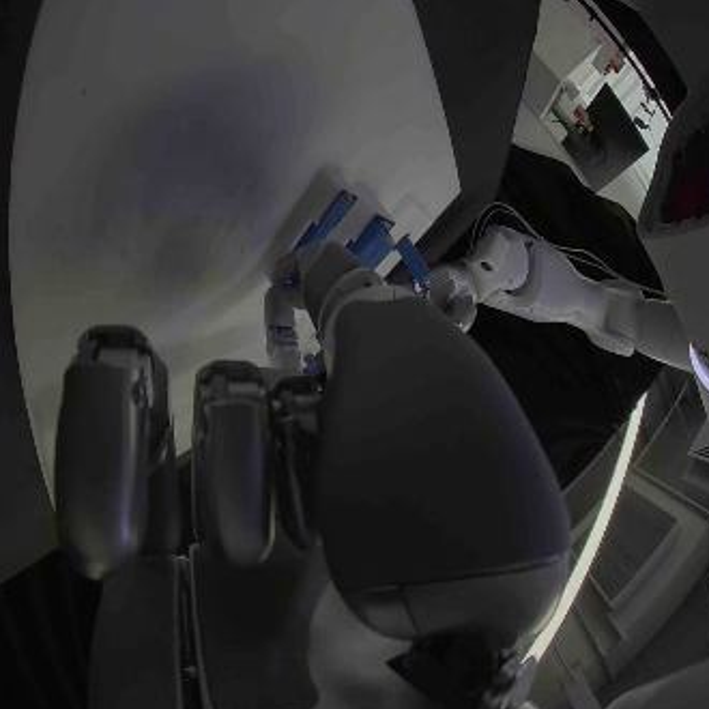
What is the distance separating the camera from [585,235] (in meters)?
1.09

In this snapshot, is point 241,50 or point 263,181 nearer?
point 241,50

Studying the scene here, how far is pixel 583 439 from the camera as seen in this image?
118.1 cm

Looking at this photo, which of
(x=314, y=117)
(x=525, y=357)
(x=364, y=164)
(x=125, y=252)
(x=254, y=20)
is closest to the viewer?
(x=254, y=20)

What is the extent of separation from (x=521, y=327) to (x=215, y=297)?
1358 mm

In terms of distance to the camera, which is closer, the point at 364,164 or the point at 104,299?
the point at 104,299

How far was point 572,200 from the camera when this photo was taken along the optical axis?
43.94 inches

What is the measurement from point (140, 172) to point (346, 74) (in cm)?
8.1

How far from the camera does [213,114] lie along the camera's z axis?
70 millimetres

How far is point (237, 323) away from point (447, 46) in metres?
0.19

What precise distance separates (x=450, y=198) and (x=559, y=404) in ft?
3.98

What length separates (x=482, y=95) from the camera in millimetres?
190

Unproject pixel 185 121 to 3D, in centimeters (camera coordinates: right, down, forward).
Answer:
(-4.8, -5.4, 6.4)

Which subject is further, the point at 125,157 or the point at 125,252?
the point at 125,252

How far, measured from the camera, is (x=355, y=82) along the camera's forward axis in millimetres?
100

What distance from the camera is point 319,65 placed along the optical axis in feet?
0.27

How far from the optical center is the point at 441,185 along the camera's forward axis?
29.6 cm

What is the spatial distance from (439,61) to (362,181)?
75 millimetres

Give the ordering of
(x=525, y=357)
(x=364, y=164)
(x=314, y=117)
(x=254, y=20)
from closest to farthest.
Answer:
(x=254, y=20), (x=314, y=117), (x=364, y=164), (x=525, y=357)

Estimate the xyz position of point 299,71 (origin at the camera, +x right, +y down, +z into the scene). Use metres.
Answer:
(-0.018, -0.077, 0.079)

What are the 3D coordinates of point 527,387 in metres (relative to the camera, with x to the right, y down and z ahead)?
(0.777, 0.125, 1.180)

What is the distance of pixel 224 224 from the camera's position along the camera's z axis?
0.367 ft

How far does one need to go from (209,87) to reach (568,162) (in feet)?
5.86
